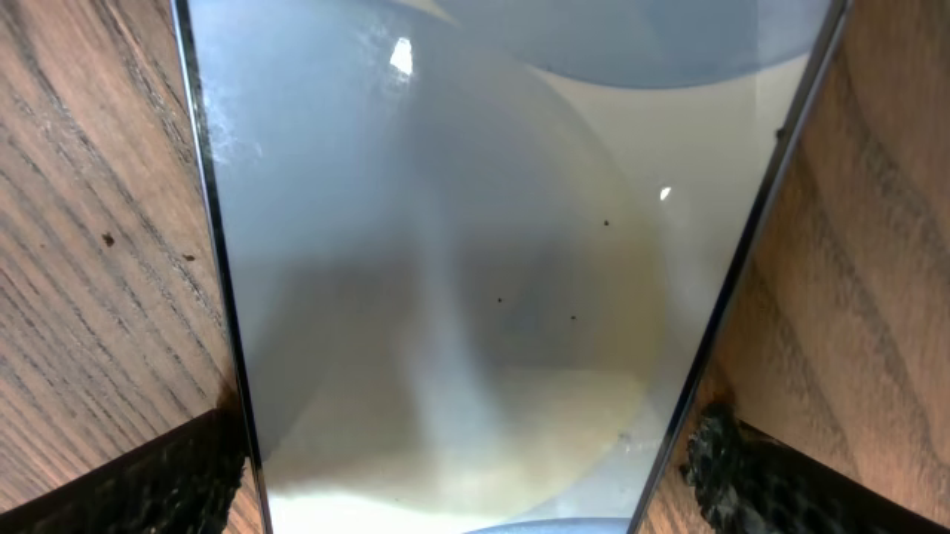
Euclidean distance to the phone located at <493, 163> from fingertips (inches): 2.2
